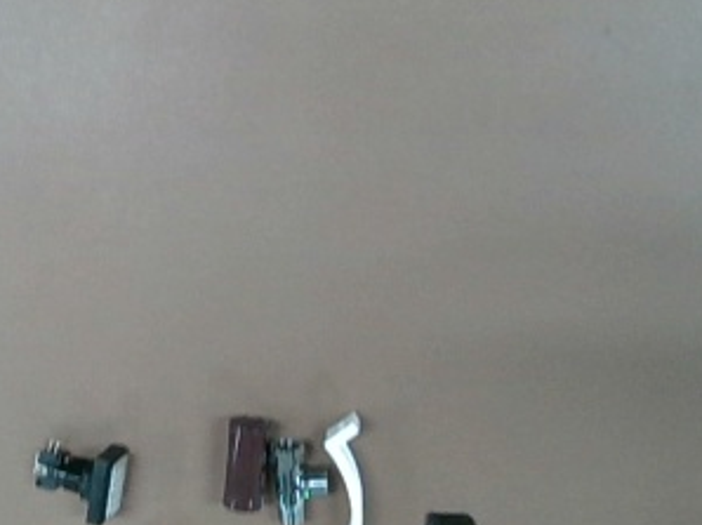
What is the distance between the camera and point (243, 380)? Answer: Somewhere near 0.641m.
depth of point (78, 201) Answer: The camera is 0.619m from point (78, 201).
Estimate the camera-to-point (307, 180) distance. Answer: Looks like 0.621m.
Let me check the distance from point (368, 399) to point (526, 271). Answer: Just about 0.137m.
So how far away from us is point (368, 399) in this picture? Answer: Around 0.645m.
